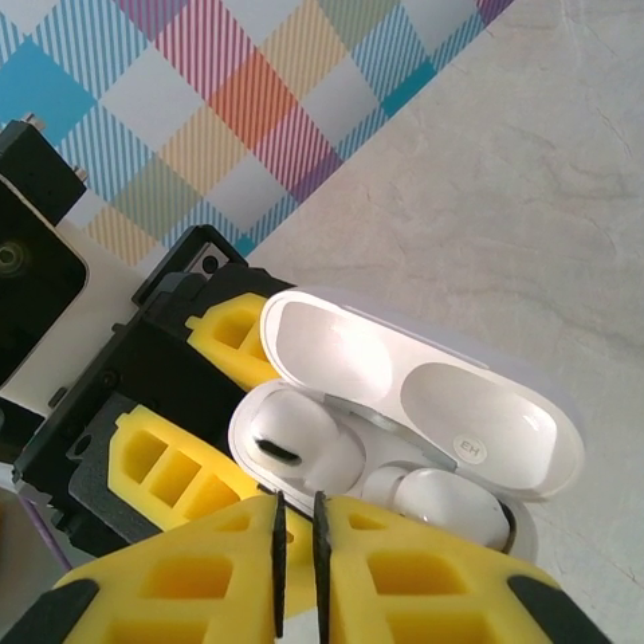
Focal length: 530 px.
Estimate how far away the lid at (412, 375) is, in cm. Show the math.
Real size ~ 5.7 cm
Endpoints: (269, 300), (581, 465)
Size in pixels = sqrt((581 - 269)**2 + (465 - 300)**2) = 353 px
Distance from the camera = focal length * real size / size in pixels = 530 * 5.7 / 353 = 8.6 cm
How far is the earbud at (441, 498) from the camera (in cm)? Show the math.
Real size ~ 2.3 cm
Endpoints: (373, 472), (508, 525)
Size in pixels = sqrt((508 - 373)**2 + (525 - 472)**2) = 145 px
Distance from the camera = focal length * real size / size in pixels = 530 * 2.3 / 145 = 8.4 cm
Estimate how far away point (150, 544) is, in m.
0.072
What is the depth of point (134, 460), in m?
0.121
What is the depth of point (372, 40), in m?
0.670
